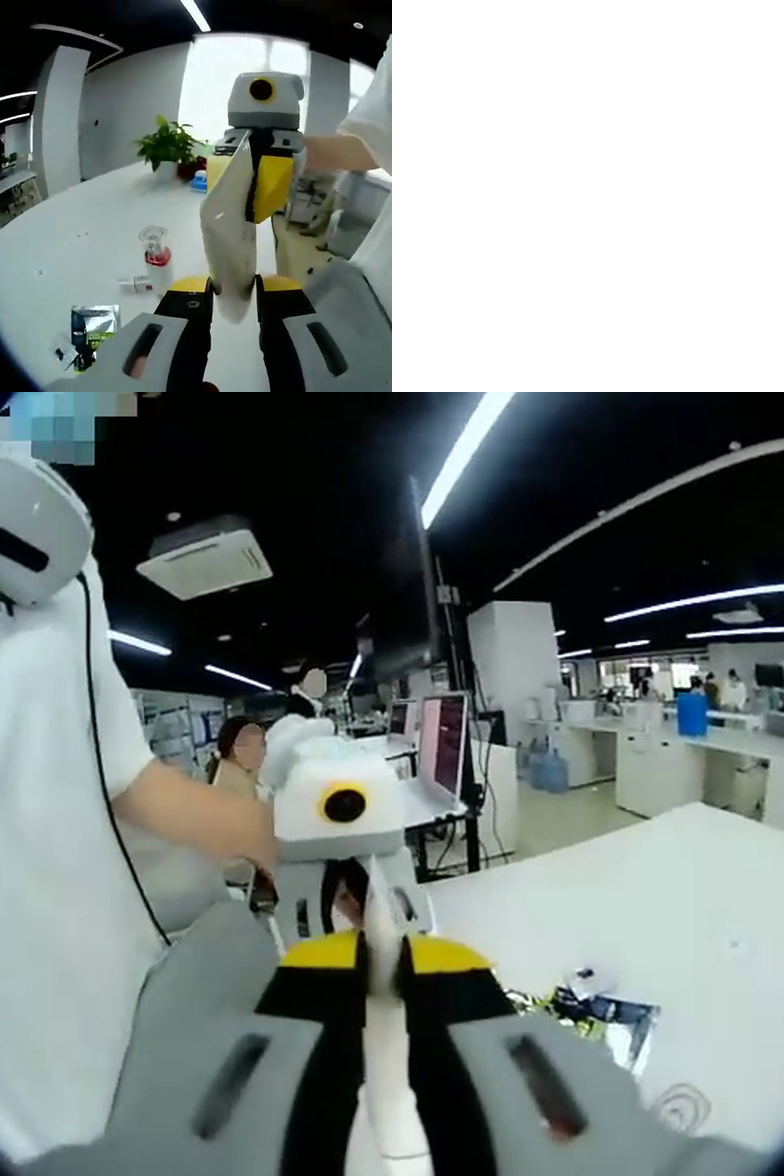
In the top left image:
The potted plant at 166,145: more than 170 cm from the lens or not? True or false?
false
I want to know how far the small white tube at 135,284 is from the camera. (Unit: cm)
Close to 30.8 cm.
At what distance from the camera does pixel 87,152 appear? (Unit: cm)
I'd say 277.4 cm.
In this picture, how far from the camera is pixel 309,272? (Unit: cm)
That's 115.4 cm.
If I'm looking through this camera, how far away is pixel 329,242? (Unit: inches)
The depth is 37.0 in.
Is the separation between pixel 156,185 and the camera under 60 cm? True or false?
false
